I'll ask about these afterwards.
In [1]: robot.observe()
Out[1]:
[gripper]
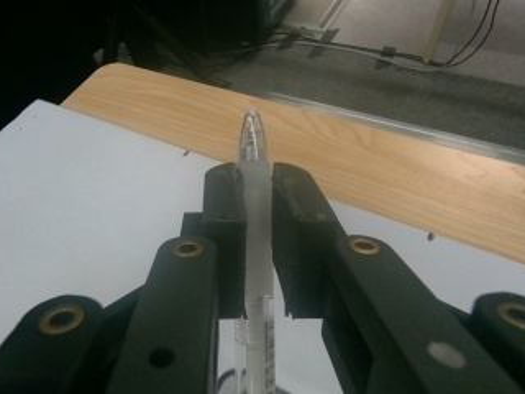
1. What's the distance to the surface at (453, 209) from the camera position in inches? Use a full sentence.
The depth of the surface at (453, 209) is 11.2 in.
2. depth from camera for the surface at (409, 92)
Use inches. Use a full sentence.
The distance from the camera to the surface at (409, 92) comes out to 51.1 in.
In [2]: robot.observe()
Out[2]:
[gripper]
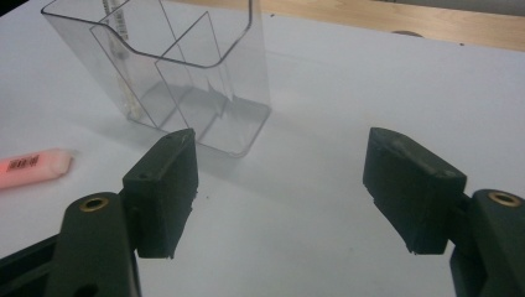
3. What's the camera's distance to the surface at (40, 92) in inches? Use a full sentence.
From the viewpoint of this photo, the surface at (40, 92) is 11.3 in away.
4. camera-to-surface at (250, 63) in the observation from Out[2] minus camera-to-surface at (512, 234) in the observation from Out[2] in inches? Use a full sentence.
The distance from the camera to the surface at (250, 63) in the observation from Out[2] minus the distance to the surface at (512, 234) in the observation from Out[2] comes out to 4.6 in.
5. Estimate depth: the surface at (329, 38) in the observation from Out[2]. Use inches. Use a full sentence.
The range from the camera to the surface at (329, 38) in the observation from Out[2] is 11.3 in.
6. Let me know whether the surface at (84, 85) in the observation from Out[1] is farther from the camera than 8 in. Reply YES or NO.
YES
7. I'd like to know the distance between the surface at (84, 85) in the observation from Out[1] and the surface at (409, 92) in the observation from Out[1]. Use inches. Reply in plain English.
Straight-line distance, the surface at (84, 85) in the observation from Out[1] to the surface at (409, 92) in the observation from Out[1]: 46.2 in.
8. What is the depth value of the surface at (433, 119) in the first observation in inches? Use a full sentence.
Relative to the camera, the surface at (433, 119) in the first observation sits at a depth of 48.2 in.
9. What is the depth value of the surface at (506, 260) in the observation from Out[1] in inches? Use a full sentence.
The distance from the camera to the surface at (506, 260) in the observation from Out[1] comes out to 9.5 in.
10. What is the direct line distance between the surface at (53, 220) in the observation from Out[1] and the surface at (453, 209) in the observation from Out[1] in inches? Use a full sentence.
The surface at (453, 209) in the observation from Out[1] lies at a distance from the surface at (53, 220) in the observation from Out[1] of about 12.5 in.
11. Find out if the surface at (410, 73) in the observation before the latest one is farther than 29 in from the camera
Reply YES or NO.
YES
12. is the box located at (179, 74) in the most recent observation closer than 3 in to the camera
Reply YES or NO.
NO
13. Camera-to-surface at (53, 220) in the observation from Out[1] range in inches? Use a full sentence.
The surface at (53, 220) in the observation from Out[1] is at a depth of 10.9 in.
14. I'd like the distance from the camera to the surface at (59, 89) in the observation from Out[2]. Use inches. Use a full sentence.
The scene depth at the surface at (59, 89) in the observation from Out[2] is 11.3 in.
